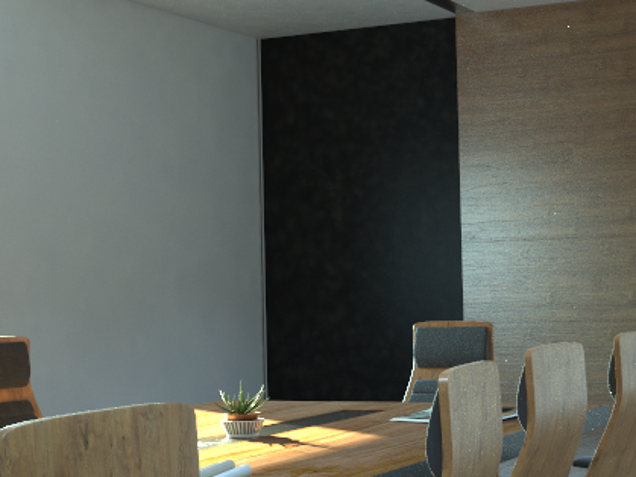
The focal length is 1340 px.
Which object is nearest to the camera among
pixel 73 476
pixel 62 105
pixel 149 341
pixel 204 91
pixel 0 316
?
pixel 73 476

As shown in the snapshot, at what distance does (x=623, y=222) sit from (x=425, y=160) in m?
1.98

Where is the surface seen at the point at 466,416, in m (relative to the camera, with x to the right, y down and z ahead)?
(0.28, 0.34, 2.52)

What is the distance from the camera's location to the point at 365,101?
12505mm

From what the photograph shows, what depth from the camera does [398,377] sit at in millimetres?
12272

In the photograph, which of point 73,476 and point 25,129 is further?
point 25,129

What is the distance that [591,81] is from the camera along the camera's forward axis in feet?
37.2

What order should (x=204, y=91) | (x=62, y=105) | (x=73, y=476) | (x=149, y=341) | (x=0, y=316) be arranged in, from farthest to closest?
(x=204, y=91) > (x=149, y=341) > (x=62, y=105) > (x=0, y=316) > (x=73, y=476)

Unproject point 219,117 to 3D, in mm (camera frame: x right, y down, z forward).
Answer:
(-891, -1105, 12458)

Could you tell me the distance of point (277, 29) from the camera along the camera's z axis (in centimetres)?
1261

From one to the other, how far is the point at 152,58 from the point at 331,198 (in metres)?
2.18

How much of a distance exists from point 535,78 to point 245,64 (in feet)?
9.48

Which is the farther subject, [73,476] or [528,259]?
[528,259]

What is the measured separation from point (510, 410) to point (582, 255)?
265 inches

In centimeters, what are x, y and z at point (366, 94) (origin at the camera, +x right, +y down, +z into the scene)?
(45, -133, 1250)

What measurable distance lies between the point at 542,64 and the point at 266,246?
3.24 metres

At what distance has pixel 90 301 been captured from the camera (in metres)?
10.8

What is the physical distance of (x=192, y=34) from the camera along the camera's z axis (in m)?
12.1

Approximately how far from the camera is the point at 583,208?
11.3 meters

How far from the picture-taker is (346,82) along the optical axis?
41.3ft

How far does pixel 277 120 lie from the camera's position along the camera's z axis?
510 inches

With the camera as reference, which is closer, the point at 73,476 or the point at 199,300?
the point at 73,476

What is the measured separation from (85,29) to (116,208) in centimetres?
144
